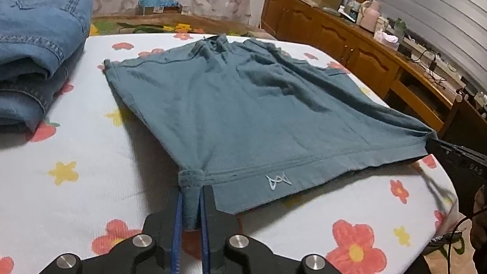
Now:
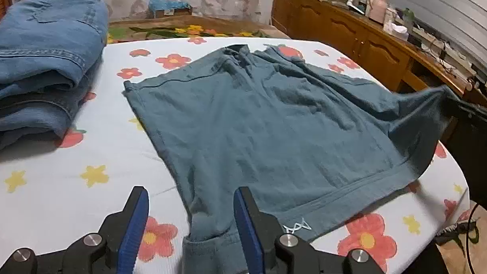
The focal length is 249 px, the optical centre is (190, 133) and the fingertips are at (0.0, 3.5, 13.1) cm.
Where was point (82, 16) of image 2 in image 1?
[65, 4]
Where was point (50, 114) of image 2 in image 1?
[22, 105]
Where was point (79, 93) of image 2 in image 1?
[55, 84]
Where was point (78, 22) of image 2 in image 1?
[59, 10]
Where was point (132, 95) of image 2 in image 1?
[109, 72]
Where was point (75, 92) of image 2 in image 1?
[51, 83]
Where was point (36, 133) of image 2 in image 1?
[7, 124]
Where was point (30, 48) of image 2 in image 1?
[6, 34]
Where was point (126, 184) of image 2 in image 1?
[96, 183]
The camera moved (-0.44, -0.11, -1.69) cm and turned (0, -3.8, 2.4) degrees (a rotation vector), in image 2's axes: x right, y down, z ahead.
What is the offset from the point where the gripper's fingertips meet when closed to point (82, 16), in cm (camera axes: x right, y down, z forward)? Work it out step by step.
Same point in image 1: (65, 4)
Lens distortion: too large to triangulate
Depth by eye ≈ 26.7 cm
Right of the camera ≈ -13.6 cm
Down from the camera ≈ -14.7 cm
From the fingertips = (right, down, depth) - fingertips = (-13.6, -14.7, 26.7) - (0.0, 3.5, 13.1) = (-13.6, -18.2, 13.6) cm
Between the fingers? no
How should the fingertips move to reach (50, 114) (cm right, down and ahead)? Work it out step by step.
Same point in image 1: (22, 105)
Lens distortion: too large to triangulate
Depth by eye ≈ 20.6 cm
Right of the camera ≈ -13.0 cm
Down from the camera ≈ -1.7 cm
From the fingertips = (right, down, depth) - fingertips = (-13.0, -1.7, 20.6) - (0.0, 3.5, 13.1) = (-13.0, -5.2, 7.5) cm
Between the fingers? no
